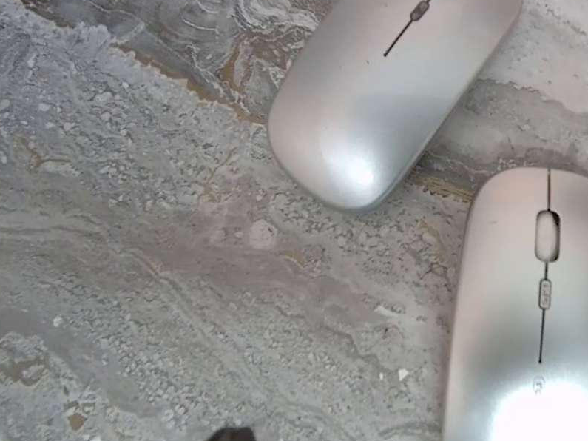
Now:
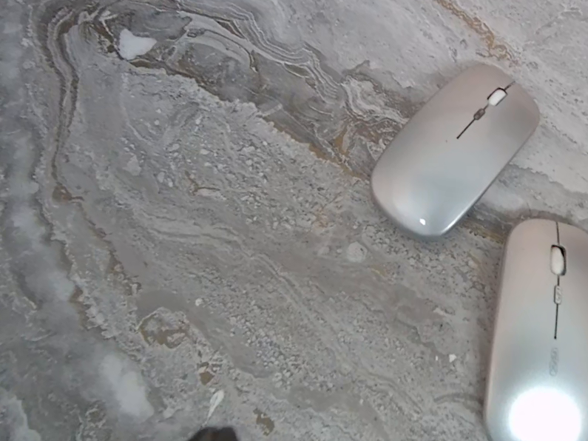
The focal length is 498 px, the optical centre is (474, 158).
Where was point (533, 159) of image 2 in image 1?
[518, 67]
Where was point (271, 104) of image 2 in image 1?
[130, 25]
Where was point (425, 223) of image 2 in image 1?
[349, 189]
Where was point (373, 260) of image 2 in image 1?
[286, 244]
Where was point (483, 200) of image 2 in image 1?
[441, 140]
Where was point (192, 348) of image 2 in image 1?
[56, 383]
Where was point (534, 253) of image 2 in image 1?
[512, 225]
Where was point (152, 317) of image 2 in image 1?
[1, 347]
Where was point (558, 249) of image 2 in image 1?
[549, 217]
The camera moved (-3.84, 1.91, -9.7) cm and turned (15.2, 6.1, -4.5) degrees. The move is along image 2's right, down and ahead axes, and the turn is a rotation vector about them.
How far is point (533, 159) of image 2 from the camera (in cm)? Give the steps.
In image 1: (518, 67)
Lens distortion: small, but non-square pixels can throw off triangulation
Depth: about 29.6 cm
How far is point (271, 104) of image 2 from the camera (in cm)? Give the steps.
In image 1: (130, 25)
Lens distortion: small, but non-square pixels can throw off triangulation
Depth: about 28.7 cm
